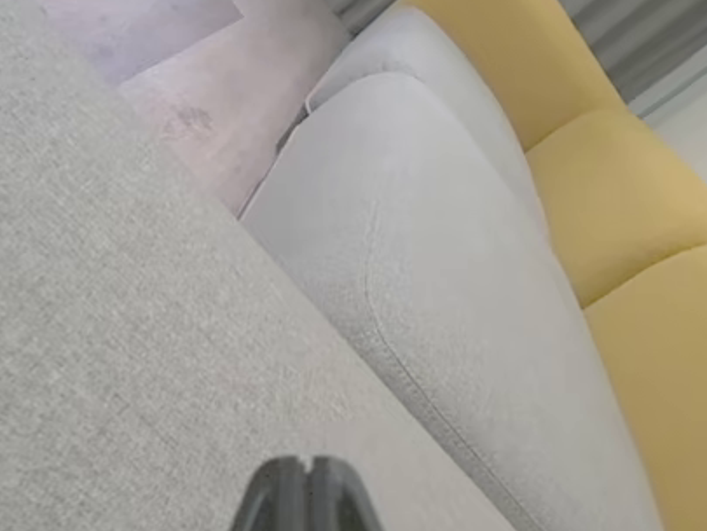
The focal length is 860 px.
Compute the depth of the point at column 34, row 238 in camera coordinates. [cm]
24.5 centimeters
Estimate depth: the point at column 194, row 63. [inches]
69.8 inches
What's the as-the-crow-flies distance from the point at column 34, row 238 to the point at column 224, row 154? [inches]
54.1 inches
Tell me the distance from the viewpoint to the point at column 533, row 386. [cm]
76.7 centimeters
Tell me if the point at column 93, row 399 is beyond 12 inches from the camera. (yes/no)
No
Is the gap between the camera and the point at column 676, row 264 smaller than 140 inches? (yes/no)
Yes
